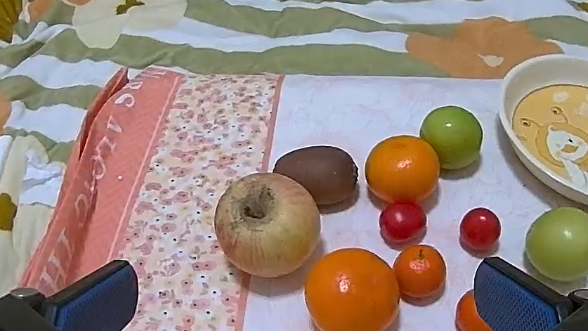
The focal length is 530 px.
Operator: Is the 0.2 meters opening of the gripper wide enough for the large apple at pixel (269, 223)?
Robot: yes
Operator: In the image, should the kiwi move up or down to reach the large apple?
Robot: down
